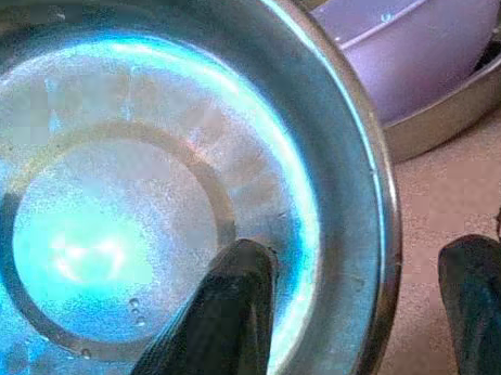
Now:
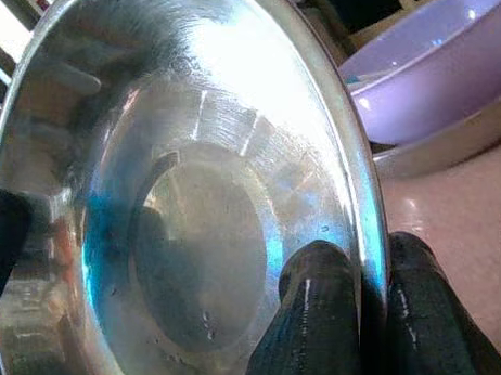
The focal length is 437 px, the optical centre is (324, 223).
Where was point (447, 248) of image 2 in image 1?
[417, 258]
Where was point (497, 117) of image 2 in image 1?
[466, 102]
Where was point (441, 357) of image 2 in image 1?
on the gripper
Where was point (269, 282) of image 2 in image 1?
hidden
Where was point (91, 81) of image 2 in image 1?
out of view
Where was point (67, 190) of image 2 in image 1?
out of view
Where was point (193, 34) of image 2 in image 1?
out of view
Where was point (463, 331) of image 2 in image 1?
on the gripper
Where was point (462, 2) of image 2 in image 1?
out of view
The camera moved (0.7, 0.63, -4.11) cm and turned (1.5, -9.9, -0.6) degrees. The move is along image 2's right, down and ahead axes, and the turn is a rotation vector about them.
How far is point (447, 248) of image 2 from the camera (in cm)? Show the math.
In image 1: (417, 258)
Lens distortion: small
Without the rotation = (417, 258) rotated by (-1.5, 9.9, 0.6) degrees = (500, 273)
Shift in x = 500 - 447 = 53 px
Pixels from centre = 500 - 324 = 176 px
Depth = (focal length × move right - pixels from centre × move ahead) / shift = (437 × 0.7 - 176 × (-4.11)) / 53 = (305.9 - (-723.36)) / 53 = 1029.26 / 53 = 19.4 cm
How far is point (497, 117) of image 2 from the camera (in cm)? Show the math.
In image 1: (466, 102)
Lens distortion: small
Without the rotation = (466, 102) rotated by (-1.5, 9.9, 0.6) degrees = (555, 108)
Shift in x = 555 - 497 = 58 px
Pixels from centre = 555 - 324 = 231 px
Depth = (focal length × move right - pixels from centre × move ahead) / shift = (437 × 0.7 - 231 × (-4.11)) / 58 = (305.9 - (-949.41)) / 58 = 1255.31 / 58 = 21.6 cm
